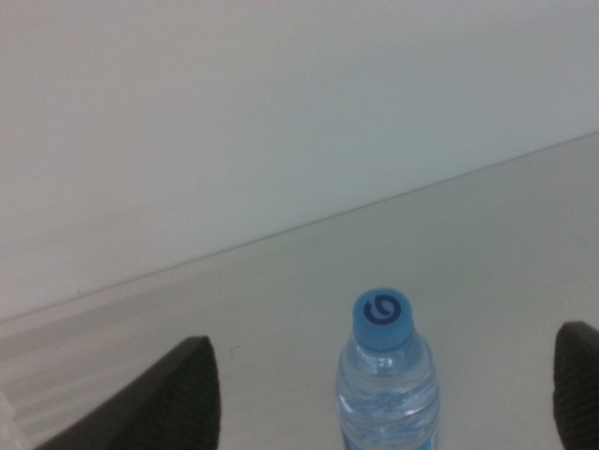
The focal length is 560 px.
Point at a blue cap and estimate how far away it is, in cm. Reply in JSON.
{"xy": [381, 310], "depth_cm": 29.7}
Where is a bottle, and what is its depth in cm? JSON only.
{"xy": [387, 385], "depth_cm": 30.1}
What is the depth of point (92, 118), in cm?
43.6
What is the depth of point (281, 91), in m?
0.48
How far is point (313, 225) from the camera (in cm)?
60.6
